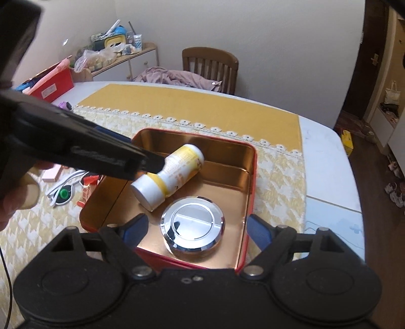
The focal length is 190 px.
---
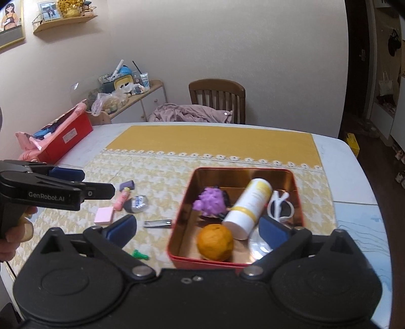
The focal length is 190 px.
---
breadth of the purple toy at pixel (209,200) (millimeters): 50
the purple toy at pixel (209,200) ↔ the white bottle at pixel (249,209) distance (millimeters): 65
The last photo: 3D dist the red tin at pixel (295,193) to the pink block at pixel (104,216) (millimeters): 369
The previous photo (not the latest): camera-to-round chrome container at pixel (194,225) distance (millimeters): 208
